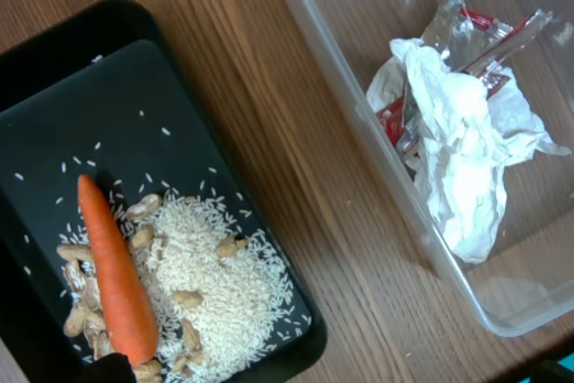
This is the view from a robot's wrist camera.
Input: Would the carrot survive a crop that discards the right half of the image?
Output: yes
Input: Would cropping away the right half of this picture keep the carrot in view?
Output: yes
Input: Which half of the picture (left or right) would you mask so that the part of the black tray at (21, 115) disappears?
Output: left
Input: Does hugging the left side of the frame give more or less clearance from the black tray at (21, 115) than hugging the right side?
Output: less
